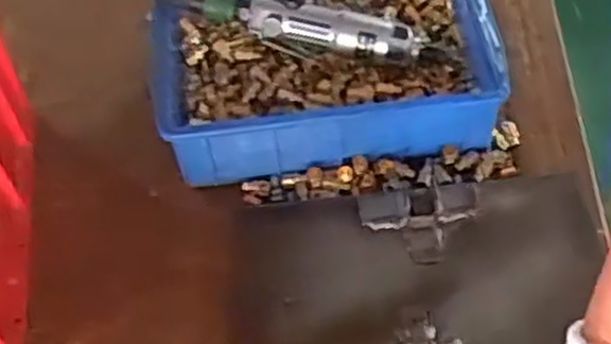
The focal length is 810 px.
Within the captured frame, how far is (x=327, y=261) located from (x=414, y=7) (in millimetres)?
279

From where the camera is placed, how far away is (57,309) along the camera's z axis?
2.133 feet

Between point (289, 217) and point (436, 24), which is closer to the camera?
point (289, 217)

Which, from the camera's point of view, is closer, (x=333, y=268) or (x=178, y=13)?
(x=333, y=268)

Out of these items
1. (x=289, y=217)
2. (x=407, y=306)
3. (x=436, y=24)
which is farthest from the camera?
(x=436, y=24)

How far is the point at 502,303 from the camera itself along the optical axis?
620 millimetres

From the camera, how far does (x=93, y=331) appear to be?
64.3cm

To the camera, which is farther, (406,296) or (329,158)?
(329,158)

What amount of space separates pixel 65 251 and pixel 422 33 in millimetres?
367

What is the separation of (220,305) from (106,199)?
156 millimetres

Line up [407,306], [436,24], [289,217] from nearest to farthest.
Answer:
1. [407,306]
2. [289,217]
3. [436,24]

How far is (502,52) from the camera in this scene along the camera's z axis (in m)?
0.683

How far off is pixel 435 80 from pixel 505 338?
24.9 cm

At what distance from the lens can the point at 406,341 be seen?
1.992 ft

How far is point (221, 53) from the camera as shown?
757mm

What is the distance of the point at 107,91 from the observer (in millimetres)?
823

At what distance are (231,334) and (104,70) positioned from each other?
351 millimetres

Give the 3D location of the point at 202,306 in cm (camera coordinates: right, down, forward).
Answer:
(-8.0, 10.4, 64.8)

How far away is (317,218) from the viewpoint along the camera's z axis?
0.683 metres

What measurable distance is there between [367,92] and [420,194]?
0.105 metres

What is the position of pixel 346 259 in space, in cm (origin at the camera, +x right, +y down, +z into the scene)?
(3.3, 7.0, 65.4)

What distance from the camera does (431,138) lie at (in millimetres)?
692

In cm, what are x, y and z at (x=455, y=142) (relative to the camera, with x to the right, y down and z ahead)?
(13.1, -2.5, 70.1)
